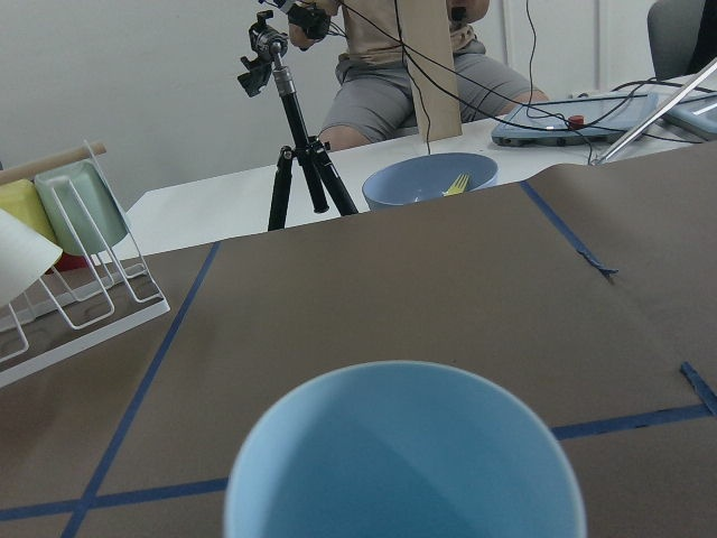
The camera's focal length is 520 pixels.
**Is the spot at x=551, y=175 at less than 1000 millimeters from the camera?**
Yes

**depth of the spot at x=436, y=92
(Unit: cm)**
About 115.8 centimeters

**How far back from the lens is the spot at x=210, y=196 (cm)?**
About 120.6 centimeters

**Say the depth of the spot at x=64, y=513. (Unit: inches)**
About 13.3 inches

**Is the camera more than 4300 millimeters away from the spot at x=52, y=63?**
No

